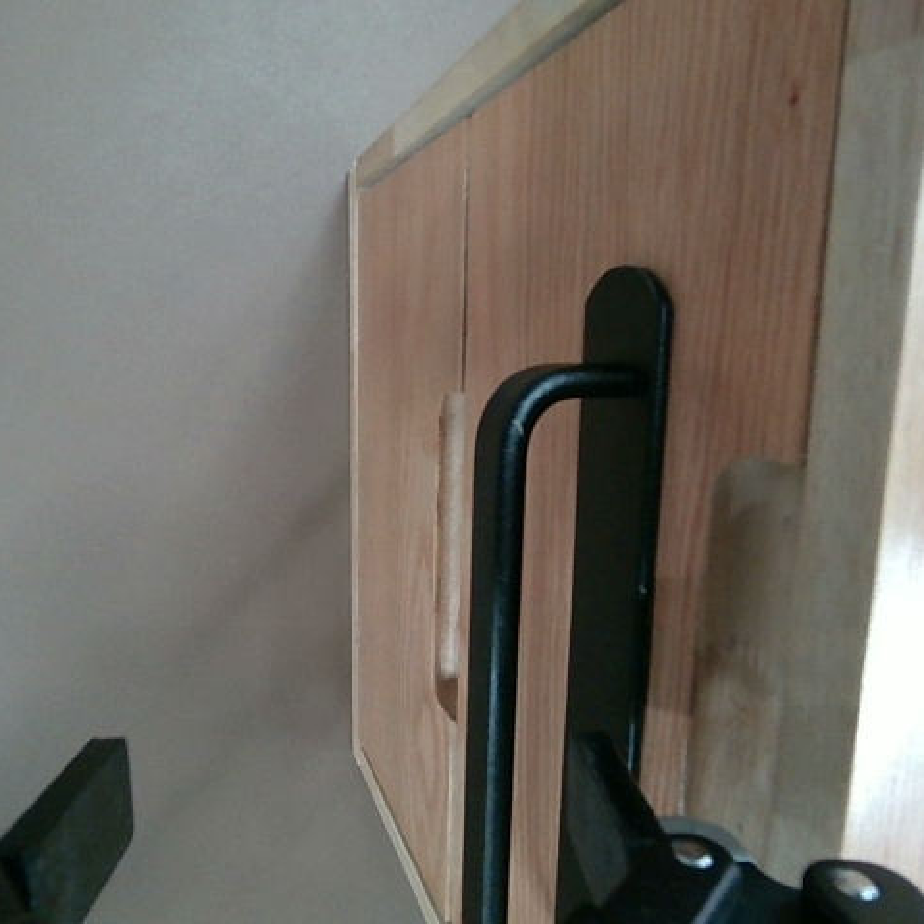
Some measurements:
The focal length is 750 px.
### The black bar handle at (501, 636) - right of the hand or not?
yes

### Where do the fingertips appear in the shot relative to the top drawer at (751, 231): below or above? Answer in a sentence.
The fingertips appear below the top drawer at (751, 231) in the shot.

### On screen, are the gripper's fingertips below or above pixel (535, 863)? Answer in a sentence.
The gripper's fingertips appear above pixel (535, 863) in the photo.

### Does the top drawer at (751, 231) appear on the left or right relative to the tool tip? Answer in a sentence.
Relative to the gripper, the top drawer at (751, 231) is on the right.

